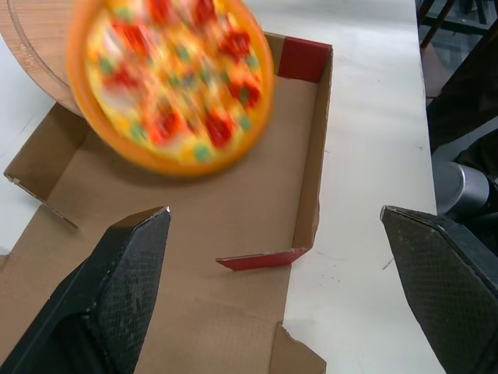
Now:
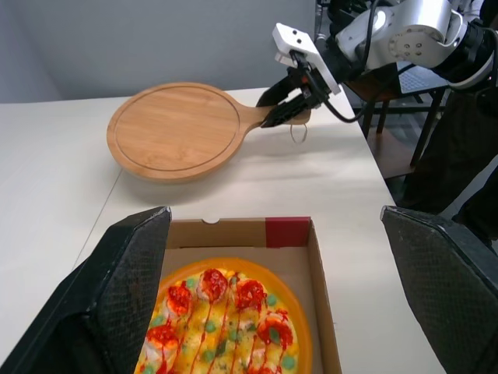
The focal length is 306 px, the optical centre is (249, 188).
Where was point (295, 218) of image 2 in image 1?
[315, 43]
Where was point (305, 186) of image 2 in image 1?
[333, 32]
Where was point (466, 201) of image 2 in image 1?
[483, 136]
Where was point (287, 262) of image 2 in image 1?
[295, 91]
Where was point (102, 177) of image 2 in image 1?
out of view
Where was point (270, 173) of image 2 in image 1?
[300, 11]
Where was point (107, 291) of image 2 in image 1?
on the gripper
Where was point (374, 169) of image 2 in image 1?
[412, 34]
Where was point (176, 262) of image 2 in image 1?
hidden
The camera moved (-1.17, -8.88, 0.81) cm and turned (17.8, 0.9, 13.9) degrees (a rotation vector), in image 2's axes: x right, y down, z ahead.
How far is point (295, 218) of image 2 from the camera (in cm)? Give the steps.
Match in image 1: (315, 43)
Lens distortion: small
Corrected for the turn = (315, 43) rotated by (-17.8, -0.9, -13.9) degrees = (282, 137)
Disparity in y = 137 - 218 = -81 px
Pixels from centre = 137 - 188 = -51 px
Depth = (focal length * move down - pixels from centre * move ahead) / disparity = (306 * (-8.88) - (-51) * 0.81) / (-81) = (-2717.28 - (-41.31)) / (-81) = -2675.97 / (-81) = 33.0 cm
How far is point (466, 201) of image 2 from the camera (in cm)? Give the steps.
Match in image 1: (483, 136)
Lens distortion: too large to triangulate
Depth ~ 112.3 cm
